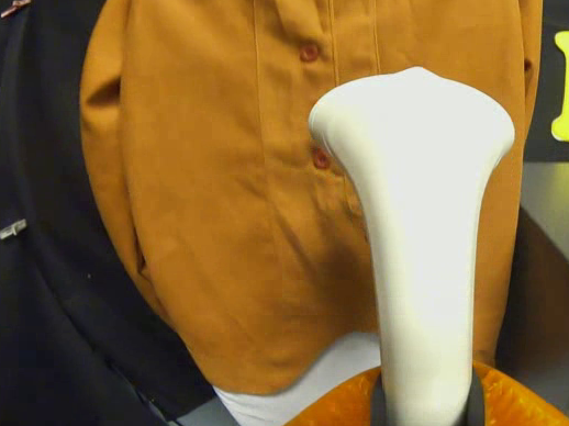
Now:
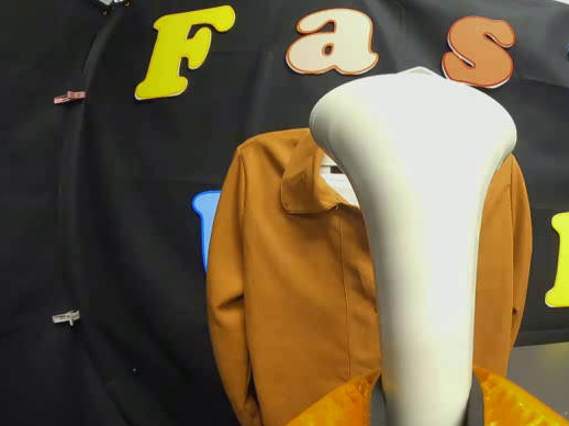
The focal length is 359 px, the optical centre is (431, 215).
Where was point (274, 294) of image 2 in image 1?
[161, 71]
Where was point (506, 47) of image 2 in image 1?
out of view
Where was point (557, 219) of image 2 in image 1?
[562, 37]
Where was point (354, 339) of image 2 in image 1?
[273, 124]
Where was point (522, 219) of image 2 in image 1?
out of view
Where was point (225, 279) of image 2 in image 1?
[108, 69]
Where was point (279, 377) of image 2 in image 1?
[169, 204]
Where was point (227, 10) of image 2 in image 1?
out of view
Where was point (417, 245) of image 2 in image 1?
moved
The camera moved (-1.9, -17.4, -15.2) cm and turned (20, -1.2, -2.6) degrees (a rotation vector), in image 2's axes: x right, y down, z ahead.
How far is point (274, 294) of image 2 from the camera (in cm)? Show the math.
Match in image 1: (161, 71)
Lens distortion: too large to triangulate
Depth ≈ 39.7 cm
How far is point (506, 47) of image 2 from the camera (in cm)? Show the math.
Match in image 1: out of view, so can't triangulate
Depth ≈ 87.1 cm
